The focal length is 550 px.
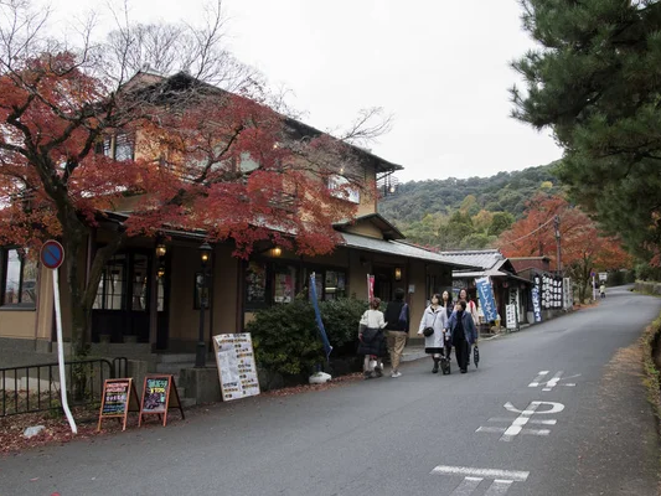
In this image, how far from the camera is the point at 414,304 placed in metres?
22.0

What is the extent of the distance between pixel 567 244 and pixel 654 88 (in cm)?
3958

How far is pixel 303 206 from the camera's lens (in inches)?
420

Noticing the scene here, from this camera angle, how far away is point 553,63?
21.0 feet

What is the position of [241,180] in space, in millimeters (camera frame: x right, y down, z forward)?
(-1683, -1276, 10399)

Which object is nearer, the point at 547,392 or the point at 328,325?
the point at 547,392

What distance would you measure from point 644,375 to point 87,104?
12.0 m

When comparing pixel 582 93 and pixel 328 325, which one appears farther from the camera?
pixel 328 325

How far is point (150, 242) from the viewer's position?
44.5 ft

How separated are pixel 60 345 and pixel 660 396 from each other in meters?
10.0

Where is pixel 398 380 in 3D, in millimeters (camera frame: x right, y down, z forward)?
(1508, 2916, 12066)

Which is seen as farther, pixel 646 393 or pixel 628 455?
pixel 646 393

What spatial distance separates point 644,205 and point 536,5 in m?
7.69

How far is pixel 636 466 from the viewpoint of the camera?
5.58 meters

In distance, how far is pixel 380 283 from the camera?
21144mm

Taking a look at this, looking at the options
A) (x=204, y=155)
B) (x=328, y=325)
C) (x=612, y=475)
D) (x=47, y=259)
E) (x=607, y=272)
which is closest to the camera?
(x=612, y=475)

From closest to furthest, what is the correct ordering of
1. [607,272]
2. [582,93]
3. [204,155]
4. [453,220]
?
[582,93], [204,155], [453,220], [607,272]

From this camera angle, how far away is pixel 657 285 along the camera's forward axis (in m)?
53.8

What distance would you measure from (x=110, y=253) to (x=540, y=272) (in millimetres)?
30223

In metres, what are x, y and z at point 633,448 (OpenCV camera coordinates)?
(3.49, 2.31, 6.23)

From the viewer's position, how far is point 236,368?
424 inches

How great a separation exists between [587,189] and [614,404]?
6.63 metres

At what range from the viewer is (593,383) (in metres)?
10.6
